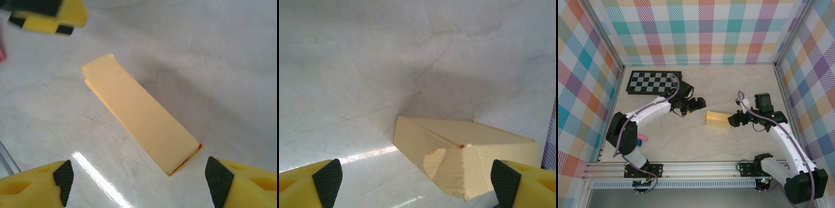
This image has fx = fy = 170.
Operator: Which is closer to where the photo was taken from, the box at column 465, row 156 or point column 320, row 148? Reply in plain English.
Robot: The box at column 465, row 156 is closer.
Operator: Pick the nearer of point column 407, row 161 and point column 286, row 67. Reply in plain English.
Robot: Point column 286, row 67.
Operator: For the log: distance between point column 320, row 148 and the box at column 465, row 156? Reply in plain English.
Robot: Roughly 144 mm in a straight line.
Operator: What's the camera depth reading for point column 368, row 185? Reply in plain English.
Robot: About 212 mm.
